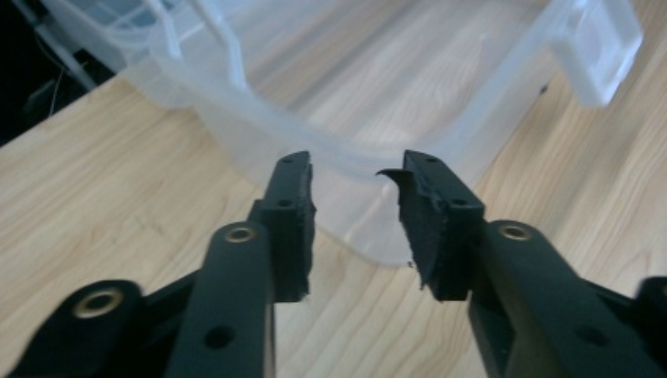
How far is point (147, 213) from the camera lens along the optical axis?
25.2cm

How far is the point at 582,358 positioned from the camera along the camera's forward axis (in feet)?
0.152

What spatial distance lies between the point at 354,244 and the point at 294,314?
53 mm

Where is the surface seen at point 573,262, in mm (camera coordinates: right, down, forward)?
(131, 40, 185)

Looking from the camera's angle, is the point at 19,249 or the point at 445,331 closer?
the point at 445,331

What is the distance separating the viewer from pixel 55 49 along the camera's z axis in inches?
49.01

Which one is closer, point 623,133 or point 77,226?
point 623,133

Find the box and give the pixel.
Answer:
[260,148]

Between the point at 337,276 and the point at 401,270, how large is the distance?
38 millimetres

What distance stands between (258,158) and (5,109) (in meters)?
1.893

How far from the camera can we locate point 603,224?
0.639ft

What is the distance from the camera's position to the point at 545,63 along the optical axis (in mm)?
247

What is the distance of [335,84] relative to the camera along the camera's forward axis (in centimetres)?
30.6

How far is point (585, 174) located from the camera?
0.215 m

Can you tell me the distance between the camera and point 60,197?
0.277 meters

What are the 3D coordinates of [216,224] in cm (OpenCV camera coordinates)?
(-8.1, 2.4, 23.6)

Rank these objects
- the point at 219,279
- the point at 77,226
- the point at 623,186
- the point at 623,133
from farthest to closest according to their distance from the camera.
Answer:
the point at 77,226 > the point at 623,133 > the point at 623,186 > the point at 219,279

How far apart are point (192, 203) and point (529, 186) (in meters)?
0.231
